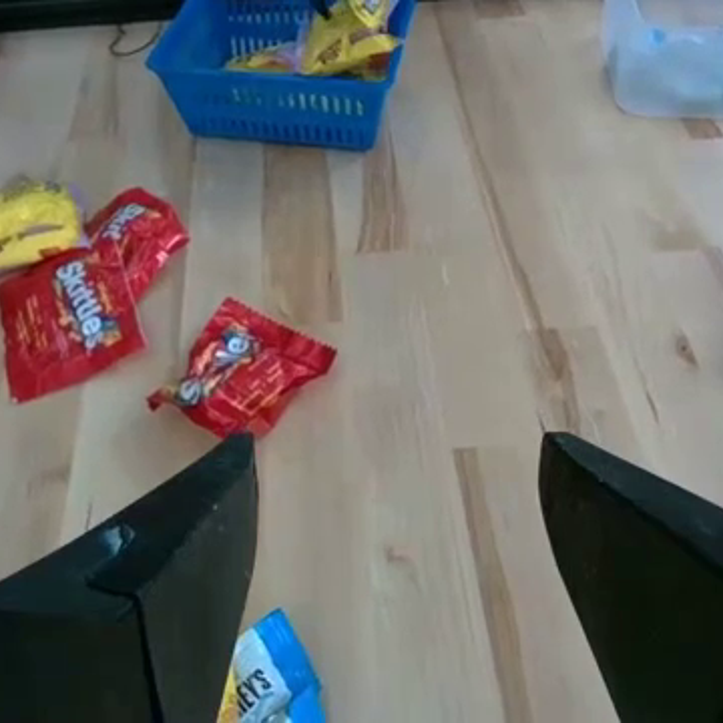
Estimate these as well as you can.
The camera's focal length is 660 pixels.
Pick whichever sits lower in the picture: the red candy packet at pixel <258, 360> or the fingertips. the fingertips
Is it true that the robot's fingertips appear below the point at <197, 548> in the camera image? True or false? false
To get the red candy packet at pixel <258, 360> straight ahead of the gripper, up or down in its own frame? down
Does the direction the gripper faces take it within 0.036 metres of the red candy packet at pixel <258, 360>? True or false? false
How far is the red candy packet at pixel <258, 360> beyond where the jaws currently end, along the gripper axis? about 7.9 inches
